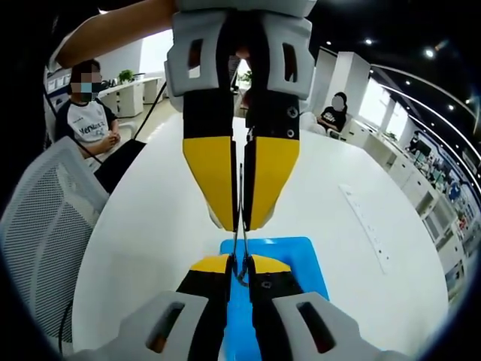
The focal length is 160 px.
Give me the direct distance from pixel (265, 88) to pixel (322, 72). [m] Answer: About 4.912 m apart.
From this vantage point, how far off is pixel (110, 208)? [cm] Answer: Its depth is about 22.2 cm.
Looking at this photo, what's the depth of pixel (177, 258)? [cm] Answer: Estimated at 19.5 cm.
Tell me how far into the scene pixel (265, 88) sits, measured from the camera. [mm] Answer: Approximately 64 mm.
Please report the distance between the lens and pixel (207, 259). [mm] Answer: That's 93 mm.
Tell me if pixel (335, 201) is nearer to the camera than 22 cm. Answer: No.
